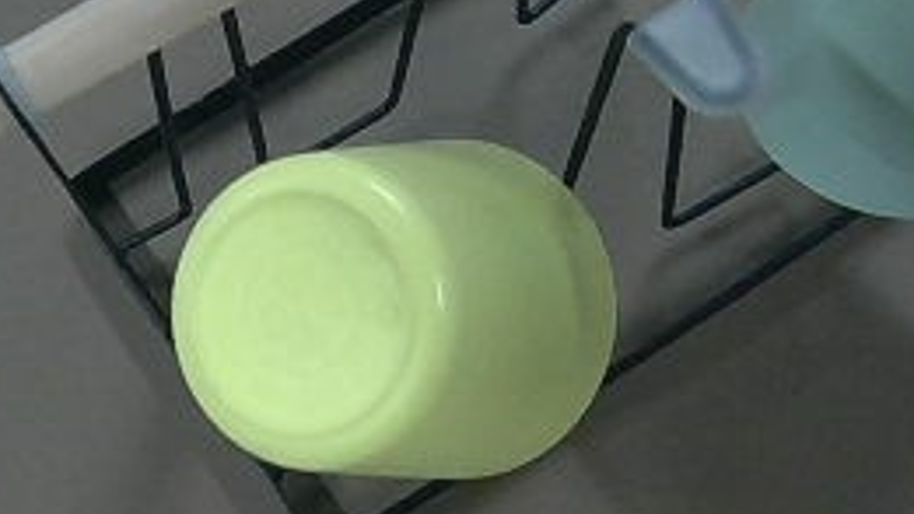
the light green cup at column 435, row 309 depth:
29.1 cm.
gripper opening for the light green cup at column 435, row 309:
6.1 cm.
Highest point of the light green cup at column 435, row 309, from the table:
16.6 cm.
